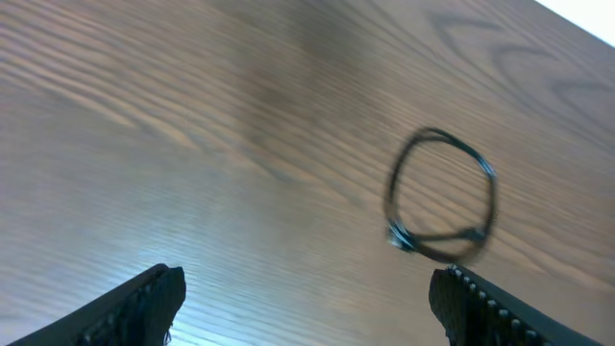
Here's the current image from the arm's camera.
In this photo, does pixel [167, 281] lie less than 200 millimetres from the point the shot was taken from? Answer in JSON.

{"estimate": true}

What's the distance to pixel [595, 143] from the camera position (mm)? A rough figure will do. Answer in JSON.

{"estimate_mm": 435}

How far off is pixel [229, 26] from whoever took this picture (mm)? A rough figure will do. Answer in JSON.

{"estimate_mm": 315}

